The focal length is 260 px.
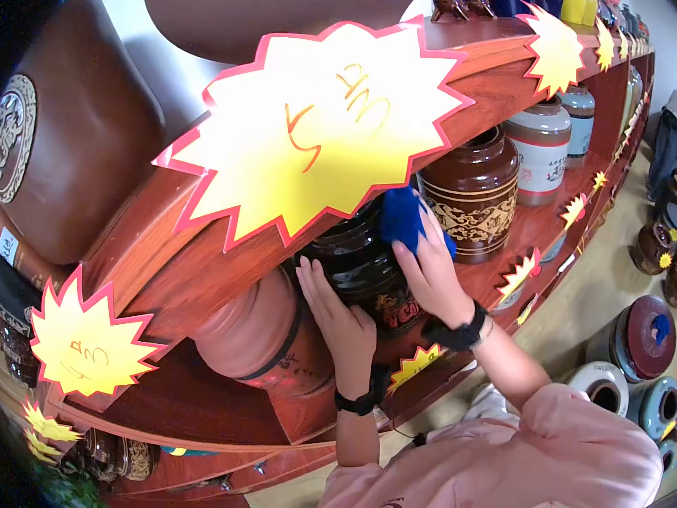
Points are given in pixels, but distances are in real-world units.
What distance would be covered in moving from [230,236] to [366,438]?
1.181ft

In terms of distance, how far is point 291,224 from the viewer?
12.9 cm

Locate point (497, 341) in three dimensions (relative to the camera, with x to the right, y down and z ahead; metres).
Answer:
(0.197, 0.110, 0.269)

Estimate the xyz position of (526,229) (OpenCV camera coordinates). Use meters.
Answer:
(0.431, -0.059, 0.485)

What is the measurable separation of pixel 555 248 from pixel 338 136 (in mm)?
1101

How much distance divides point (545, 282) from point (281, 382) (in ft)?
3.790

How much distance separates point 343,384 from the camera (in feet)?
1.063

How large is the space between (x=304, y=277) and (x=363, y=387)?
0.170 m

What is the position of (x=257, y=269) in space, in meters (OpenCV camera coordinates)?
(-0.046, 0.009, 0.141)

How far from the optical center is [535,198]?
0.507 m

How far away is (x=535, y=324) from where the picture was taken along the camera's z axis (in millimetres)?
1147

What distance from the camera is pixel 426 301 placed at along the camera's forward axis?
0.916 ft

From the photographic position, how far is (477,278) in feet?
1.568

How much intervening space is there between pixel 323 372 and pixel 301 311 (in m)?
0.137

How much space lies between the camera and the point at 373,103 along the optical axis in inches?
3.95

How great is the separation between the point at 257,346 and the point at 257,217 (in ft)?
0.748

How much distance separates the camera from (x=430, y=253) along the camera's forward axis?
0.884 ft

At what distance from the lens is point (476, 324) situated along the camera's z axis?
10.93 inches
